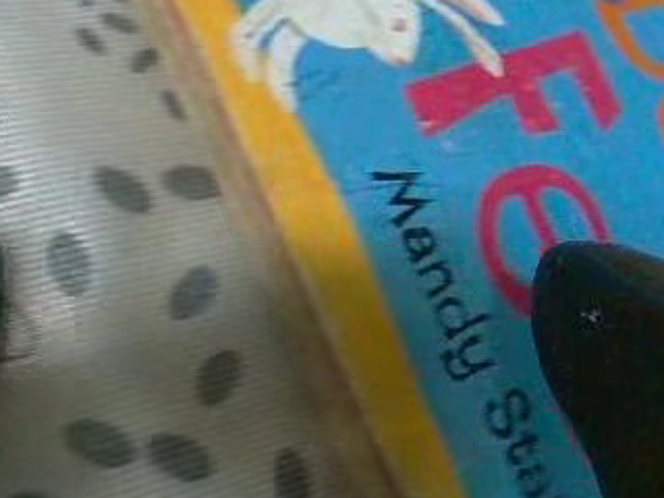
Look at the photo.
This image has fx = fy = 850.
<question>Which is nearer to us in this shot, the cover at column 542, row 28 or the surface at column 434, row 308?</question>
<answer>The surface at column 434, row 308, by the look of it.</answer>
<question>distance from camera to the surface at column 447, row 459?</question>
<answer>The camera is 10.6 centimeters from the surface at column 447, row 459.</answer>
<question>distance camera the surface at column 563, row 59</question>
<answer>That's 13.4 centimeters.</answer>
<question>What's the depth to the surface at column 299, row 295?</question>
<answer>About 10.6 centimeters.</answer>
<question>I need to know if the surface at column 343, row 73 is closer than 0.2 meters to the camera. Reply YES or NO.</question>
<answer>YES</answer>
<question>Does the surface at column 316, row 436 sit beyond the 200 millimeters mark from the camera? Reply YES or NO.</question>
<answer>NO</answer>
